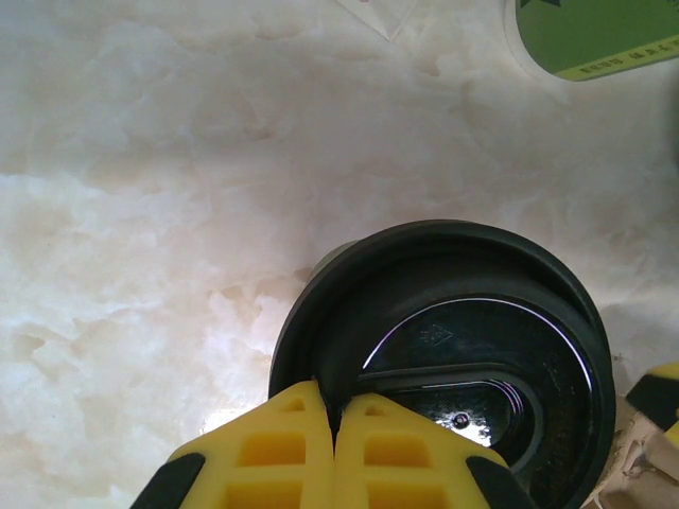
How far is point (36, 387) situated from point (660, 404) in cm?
25.4

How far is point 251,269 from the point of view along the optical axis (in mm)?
202

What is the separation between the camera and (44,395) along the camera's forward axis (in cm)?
19.7

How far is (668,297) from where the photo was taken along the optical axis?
0.766 feet

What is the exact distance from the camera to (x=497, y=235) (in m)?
0.096

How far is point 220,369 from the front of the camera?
20.6 cm

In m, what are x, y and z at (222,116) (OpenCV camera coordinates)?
(-0.051, -0.065, 0.191)

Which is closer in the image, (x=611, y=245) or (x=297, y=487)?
(x=297, y=487)

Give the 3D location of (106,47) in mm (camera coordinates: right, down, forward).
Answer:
(-99, -92, 181)

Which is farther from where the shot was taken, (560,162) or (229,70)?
(560,162)

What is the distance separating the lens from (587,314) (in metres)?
0.101

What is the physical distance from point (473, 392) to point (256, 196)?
0.449 feet

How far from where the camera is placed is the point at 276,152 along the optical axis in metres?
0.196

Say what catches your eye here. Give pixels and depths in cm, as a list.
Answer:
- marbled table (137, 265): 19.5 cm

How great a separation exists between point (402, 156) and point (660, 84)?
144mm

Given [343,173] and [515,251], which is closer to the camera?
[515,251]

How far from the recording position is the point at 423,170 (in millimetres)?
206

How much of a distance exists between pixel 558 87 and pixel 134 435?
275 mm
